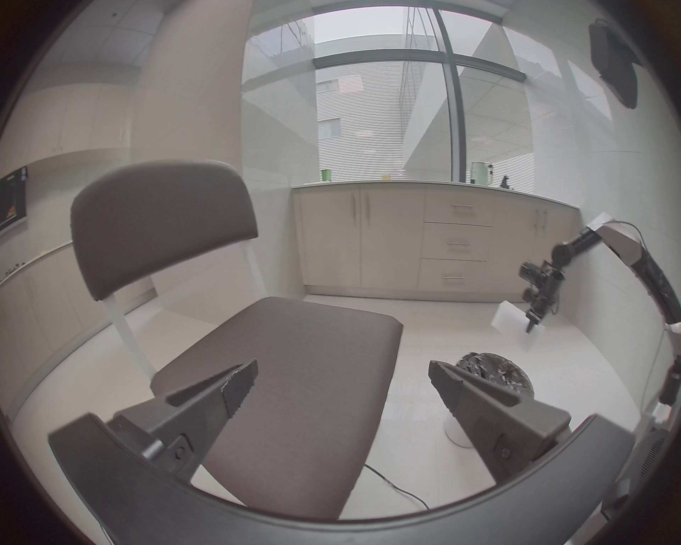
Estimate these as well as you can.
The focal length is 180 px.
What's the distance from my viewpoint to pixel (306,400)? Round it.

Estimated at 20 cm.

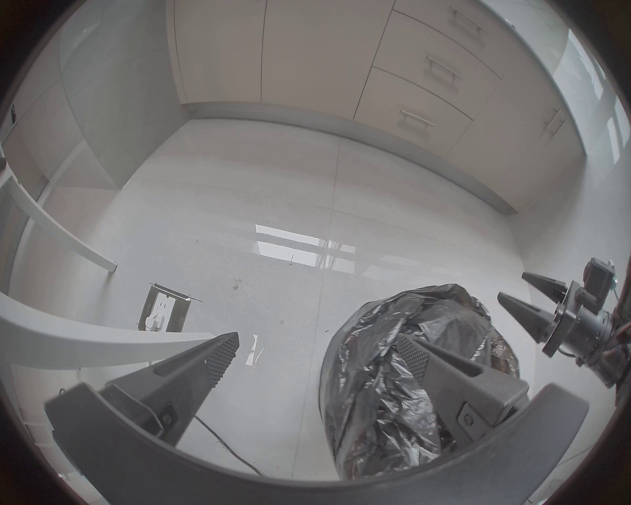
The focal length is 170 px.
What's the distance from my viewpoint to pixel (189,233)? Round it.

Estimated at 37 cm.

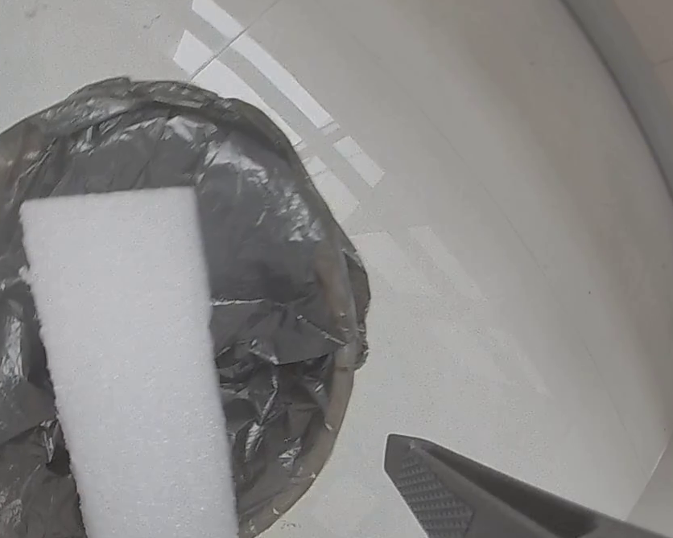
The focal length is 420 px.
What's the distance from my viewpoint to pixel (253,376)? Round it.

Estimated at 21 cm.

